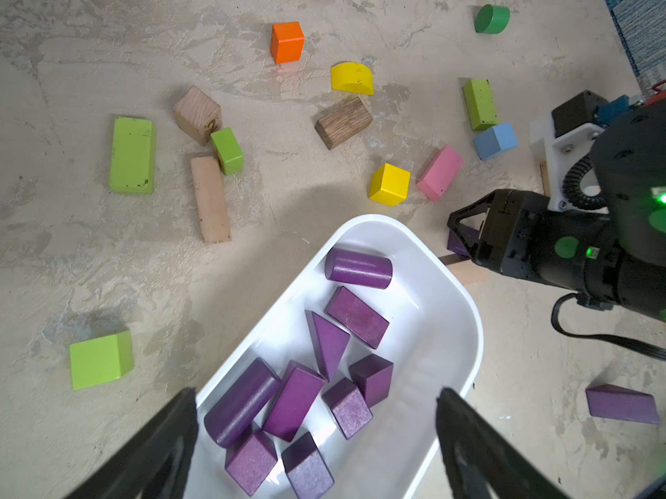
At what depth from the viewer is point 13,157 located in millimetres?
212

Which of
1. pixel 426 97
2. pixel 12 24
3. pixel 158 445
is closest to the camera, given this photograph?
pixel 158 445

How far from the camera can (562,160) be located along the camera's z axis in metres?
0.235

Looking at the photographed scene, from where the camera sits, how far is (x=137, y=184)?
8.85 inches

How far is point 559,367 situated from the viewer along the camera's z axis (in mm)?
350

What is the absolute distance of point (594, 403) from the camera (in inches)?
13.80

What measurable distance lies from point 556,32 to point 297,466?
2.135 feet

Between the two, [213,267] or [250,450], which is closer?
[250,450]

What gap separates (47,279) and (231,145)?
0.579ft

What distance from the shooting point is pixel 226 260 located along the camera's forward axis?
0.826ft

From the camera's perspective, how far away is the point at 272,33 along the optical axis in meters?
0.275

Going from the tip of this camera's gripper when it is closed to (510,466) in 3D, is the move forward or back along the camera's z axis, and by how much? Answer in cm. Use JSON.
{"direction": "back", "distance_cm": 3.1}

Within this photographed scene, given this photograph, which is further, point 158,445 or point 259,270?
point 259,270

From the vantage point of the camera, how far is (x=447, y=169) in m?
0.325

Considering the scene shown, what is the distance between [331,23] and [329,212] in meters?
0.216

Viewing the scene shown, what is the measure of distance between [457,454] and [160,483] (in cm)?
8.5

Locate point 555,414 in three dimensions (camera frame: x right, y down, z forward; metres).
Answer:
(0.252, 0.176, 0.338)

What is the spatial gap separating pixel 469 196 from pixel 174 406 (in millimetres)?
356

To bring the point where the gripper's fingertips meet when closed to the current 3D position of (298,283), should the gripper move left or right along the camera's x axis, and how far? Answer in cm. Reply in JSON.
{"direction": "left", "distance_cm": 2.1}

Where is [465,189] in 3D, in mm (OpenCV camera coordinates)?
(160, -69, 347)

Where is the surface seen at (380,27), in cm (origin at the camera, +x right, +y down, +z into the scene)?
(5.8, -25.9, 34.4)

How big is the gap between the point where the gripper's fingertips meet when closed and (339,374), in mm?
183

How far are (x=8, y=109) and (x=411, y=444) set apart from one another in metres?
0.421

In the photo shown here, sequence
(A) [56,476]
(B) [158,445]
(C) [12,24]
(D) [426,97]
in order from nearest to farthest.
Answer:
(B) [158,445], (A) [56,476], (C) [12,24], (D) [426,97]

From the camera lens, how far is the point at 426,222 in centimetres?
32.3

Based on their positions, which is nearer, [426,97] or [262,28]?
[262,28]

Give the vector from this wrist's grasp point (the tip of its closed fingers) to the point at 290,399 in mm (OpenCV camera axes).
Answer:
(-31, 69, 139)
